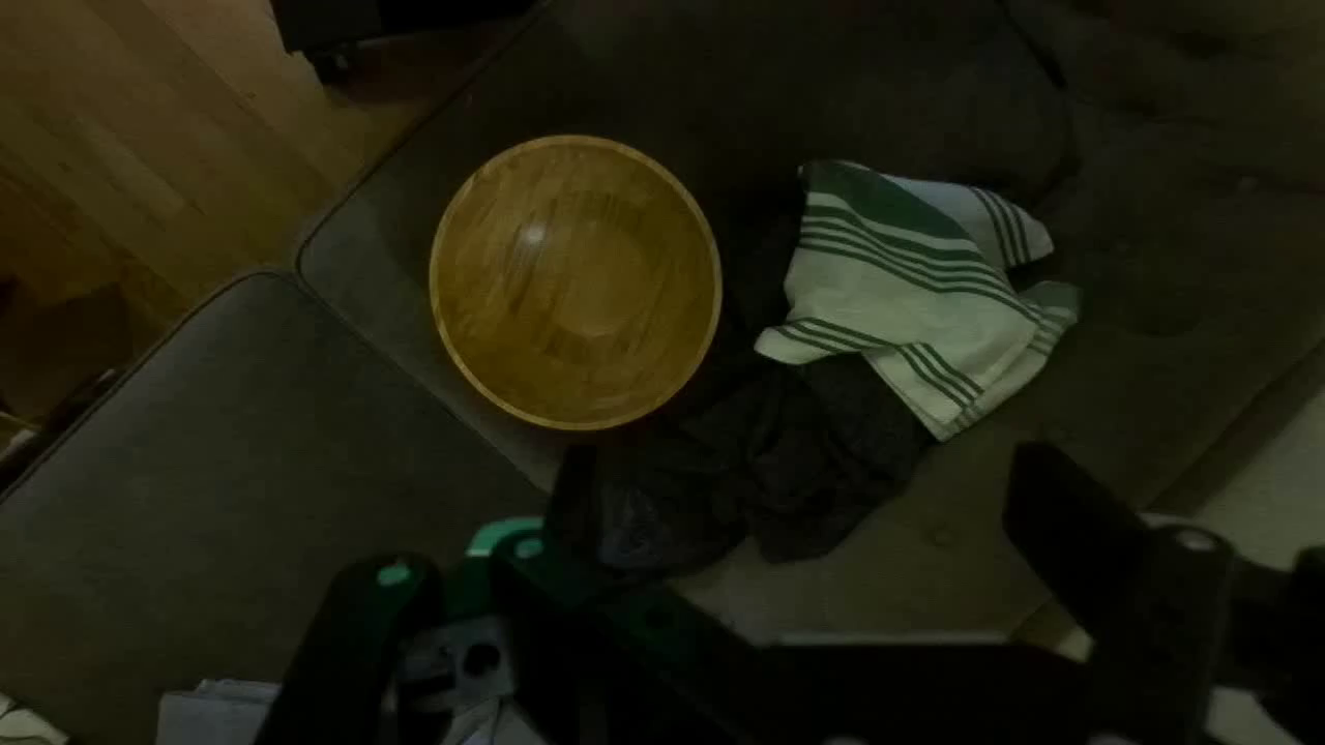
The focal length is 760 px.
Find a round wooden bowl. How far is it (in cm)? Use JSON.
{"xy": [577, 272], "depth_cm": 84.3}
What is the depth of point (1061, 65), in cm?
90.6
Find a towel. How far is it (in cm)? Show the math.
Location: (904, 298)
Endpoints: (800, 236), (1048, 356)
Apparent size = √((1048 - 800)² + (356 - 236)²) = 276 px
True size ≈ 29.8 cm
Depth = focal length × true size / apparent size = 760 × 29.8 / 276 = 82.1 cm
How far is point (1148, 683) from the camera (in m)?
0.079
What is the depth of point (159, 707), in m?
0.851
